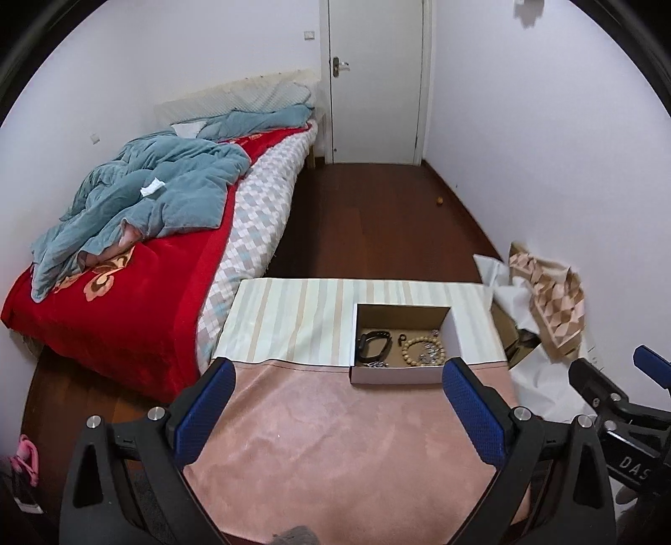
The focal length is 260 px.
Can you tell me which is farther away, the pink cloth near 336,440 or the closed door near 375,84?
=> The closed door
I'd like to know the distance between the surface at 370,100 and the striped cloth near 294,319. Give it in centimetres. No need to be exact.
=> 218 centimetres
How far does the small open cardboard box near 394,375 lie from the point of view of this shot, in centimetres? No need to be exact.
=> 38 centimetres
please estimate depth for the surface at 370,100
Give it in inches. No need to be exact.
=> 72 inches
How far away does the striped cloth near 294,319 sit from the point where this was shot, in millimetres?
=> 508 millimetres
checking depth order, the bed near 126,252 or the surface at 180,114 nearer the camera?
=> The bed near 126,252
